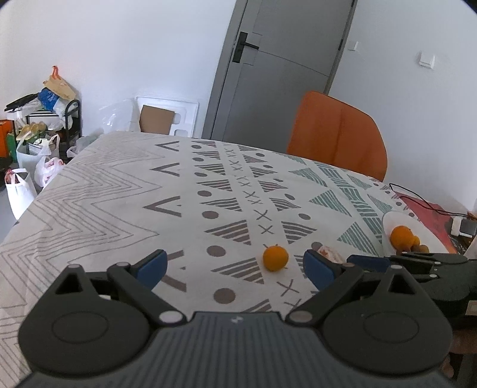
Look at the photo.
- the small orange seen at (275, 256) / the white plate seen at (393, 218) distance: 0.251 m.
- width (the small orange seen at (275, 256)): 0.025 m.
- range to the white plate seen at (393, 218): 0.308 m.
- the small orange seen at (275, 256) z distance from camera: 0.206 m.
